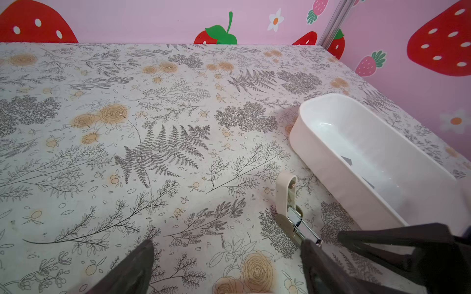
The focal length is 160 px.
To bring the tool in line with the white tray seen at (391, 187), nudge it right.
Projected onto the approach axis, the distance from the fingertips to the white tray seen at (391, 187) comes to 7.0 inches.
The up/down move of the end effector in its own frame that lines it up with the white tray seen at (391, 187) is 3.8 inches down.
